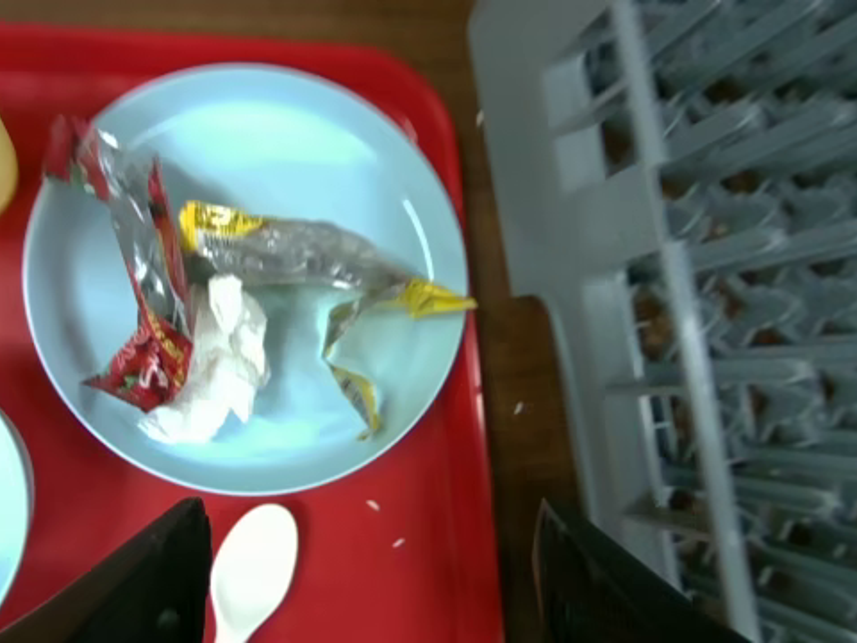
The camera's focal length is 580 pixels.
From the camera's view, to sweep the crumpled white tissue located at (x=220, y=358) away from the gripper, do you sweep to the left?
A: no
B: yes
B

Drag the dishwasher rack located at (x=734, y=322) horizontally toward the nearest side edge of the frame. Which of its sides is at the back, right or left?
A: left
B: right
A

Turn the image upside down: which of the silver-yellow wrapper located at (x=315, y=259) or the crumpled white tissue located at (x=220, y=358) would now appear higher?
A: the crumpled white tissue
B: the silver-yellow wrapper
A

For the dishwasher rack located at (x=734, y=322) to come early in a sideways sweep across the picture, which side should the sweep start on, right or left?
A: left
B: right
B

